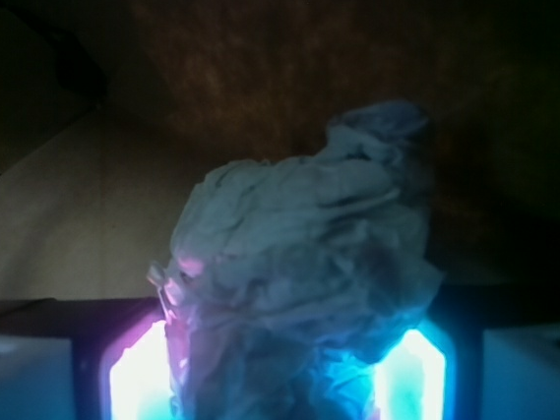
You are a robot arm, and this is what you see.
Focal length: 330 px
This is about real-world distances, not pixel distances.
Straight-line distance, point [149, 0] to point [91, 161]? about 0.051 meters
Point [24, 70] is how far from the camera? about 0.088 meters
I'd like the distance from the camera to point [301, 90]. about 0.080 meters
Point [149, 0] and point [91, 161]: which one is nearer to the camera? point [149, 0]
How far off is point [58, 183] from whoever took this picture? about 0.093 meters
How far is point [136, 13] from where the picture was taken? about 0.082 meters
